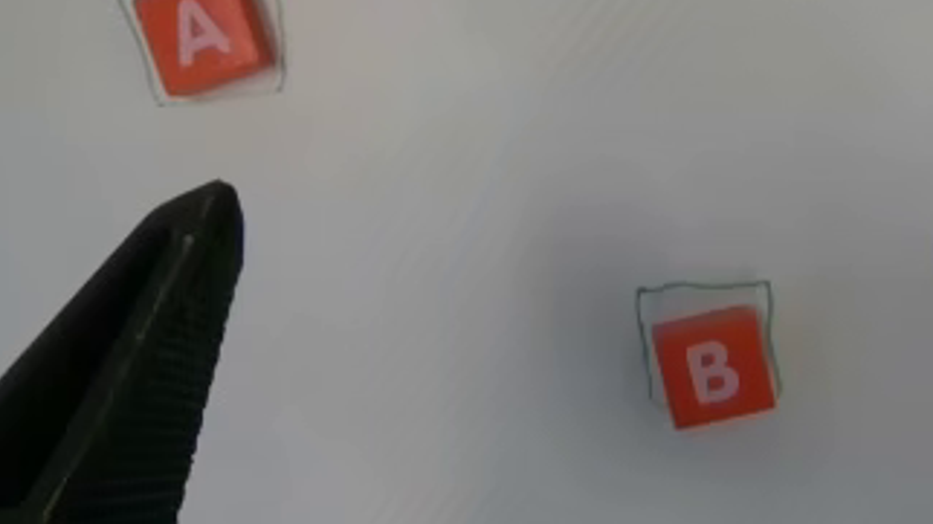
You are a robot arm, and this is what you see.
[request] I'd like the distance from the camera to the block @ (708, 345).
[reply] 0.268 meters
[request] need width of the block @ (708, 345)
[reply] 0.031 meters
